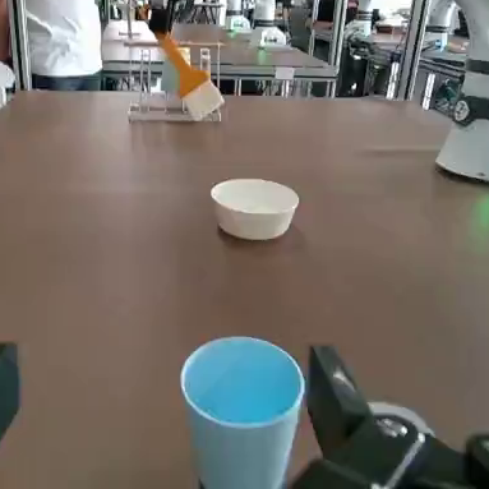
end effector tip to the light-blue cup distance	8.0 inches
